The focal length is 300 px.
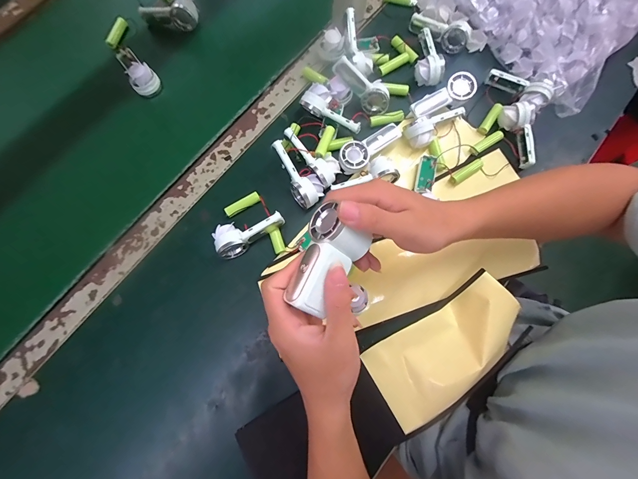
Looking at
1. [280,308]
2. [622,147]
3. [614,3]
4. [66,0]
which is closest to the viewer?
[280,308]

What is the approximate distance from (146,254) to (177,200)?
86mm

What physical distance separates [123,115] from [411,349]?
76.7 cm

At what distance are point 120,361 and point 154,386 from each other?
2.19 inches

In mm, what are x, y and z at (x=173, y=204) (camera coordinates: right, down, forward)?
(-206, -49, 426)

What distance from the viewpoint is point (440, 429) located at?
17.21 inches

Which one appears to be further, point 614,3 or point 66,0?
point 66,0

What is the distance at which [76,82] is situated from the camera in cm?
61.4

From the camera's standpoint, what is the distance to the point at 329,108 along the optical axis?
43.3 centimetres

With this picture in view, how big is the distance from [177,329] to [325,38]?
455 mm

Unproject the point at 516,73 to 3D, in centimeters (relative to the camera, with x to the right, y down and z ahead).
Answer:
(30.1, -25.3, 45.9)

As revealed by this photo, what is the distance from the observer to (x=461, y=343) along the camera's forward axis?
362 millimetres

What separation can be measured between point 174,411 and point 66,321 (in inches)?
7.23

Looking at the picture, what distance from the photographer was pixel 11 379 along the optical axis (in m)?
0.375

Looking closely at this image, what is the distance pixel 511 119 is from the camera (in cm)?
42.4

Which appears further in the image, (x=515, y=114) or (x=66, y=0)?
(x=66, y=0)

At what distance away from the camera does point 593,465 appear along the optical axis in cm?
21.7

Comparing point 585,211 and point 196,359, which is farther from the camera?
point 196,359

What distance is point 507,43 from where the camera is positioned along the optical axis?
18.16 inches

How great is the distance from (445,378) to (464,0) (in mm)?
531

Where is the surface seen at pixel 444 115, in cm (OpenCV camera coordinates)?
(17.6, -17.3, 42.2)

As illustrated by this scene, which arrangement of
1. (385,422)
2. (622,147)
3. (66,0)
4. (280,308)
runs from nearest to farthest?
(280,308), (385,422), (66,0), (622,147)

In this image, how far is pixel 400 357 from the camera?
37.5cm
